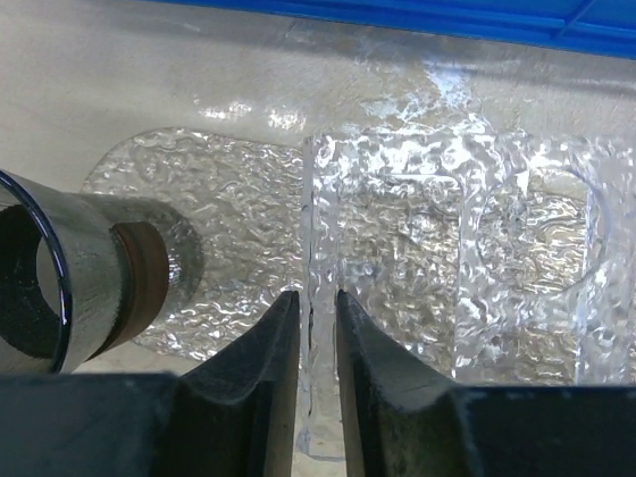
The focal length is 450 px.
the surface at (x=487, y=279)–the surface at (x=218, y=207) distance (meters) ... 0.136
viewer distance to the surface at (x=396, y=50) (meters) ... 0.211
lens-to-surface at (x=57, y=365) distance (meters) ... 0.119
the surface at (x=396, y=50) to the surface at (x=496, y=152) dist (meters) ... 0.067
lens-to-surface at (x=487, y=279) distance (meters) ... 0.205
